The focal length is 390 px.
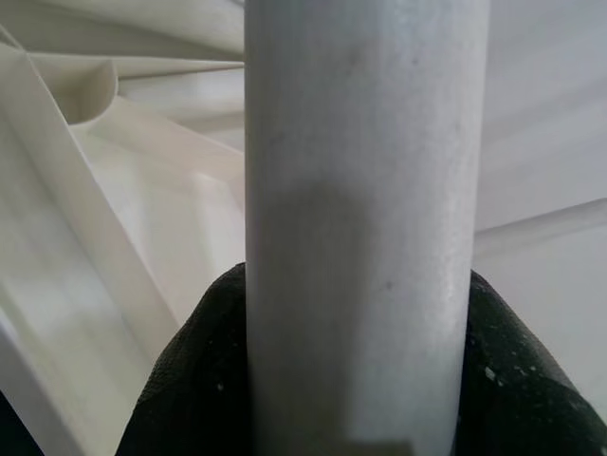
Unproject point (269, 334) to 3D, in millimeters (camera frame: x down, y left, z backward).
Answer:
(18, 5, -61)

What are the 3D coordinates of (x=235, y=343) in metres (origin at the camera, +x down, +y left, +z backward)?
(0.020, 0.011, -0.064)

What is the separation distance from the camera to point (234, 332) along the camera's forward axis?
0.216 feet

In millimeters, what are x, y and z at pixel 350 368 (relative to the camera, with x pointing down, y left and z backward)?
(21, -7, -57)

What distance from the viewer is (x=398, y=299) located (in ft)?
0.184

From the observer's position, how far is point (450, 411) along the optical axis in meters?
0.061

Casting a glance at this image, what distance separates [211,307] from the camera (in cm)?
7.0

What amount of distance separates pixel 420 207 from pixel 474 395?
0.031 m

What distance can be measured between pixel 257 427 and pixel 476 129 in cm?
6.1

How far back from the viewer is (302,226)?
57 mm

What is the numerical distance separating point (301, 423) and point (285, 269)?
0.081 feet

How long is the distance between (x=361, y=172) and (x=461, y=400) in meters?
0.041

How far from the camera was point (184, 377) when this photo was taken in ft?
0.201

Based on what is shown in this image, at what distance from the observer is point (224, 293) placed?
0.072m

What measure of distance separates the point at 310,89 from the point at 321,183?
1.4cm

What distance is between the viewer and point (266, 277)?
6.0cm

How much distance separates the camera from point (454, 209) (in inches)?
2.30
